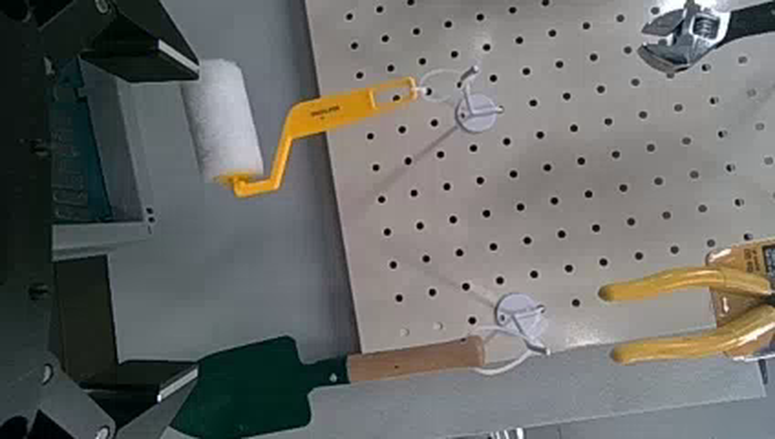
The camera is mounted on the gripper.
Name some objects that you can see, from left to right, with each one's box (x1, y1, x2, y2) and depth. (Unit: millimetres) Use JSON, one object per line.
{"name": "yellow paint roller", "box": [181, 60, 419, 198], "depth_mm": 259}
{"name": "white pegboard", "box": [307, 0, 775, 351], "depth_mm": 332}
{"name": "yellow handled pliers", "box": [600, 267, 775, 364], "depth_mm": 235}

